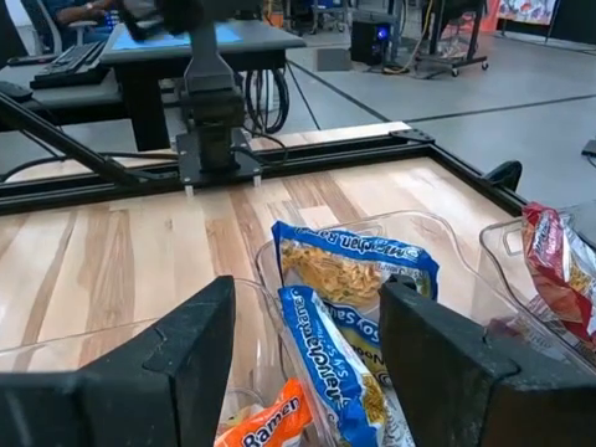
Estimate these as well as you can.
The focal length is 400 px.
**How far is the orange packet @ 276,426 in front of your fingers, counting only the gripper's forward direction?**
5.4 cm from the fingertips.

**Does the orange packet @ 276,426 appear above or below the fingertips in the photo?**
The orange packet @ 276,426 appears below the fingertips in the photo.

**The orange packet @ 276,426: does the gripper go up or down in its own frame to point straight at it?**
It's down in the gripper's frame.

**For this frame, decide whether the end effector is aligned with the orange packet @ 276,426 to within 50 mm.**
no

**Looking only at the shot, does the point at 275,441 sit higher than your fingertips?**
No.

